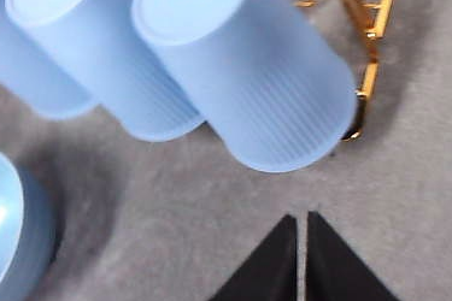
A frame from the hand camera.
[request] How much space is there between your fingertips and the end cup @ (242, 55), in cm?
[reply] about 11.4 centimetres
